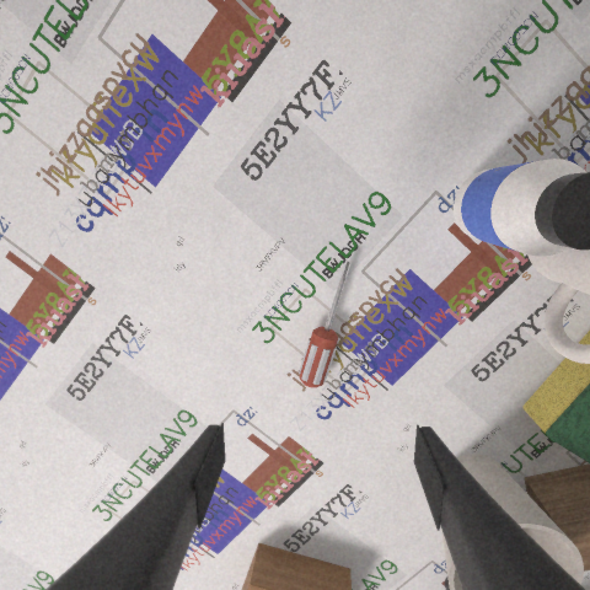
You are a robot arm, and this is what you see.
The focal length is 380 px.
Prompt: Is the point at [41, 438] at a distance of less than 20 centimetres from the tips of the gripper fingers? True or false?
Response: false

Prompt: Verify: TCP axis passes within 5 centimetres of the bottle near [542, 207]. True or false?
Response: false

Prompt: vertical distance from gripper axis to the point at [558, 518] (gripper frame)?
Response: down by 11.9 centimetres

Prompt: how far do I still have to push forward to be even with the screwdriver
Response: 11.0 centimetres

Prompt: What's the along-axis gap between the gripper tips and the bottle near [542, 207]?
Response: 3.3 centimetres

